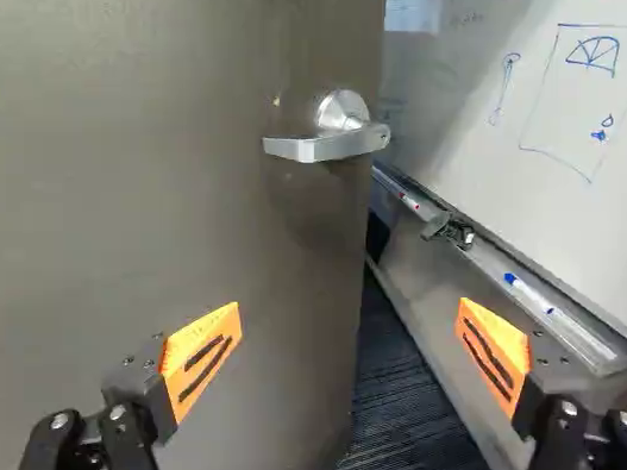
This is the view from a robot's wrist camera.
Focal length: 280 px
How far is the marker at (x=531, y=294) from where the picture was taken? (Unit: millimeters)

543 millimeters

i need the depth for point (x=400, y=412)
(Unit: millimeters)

977 millimeters

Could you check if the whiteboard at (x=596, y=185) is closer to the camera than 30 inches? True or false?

true

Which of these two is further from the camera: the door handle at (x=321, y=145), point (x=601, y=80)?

point (x=601, y=80)

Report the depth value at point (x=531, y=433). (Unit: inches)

4 inches

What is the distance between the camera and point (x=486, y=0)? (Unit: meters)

0.62 meters

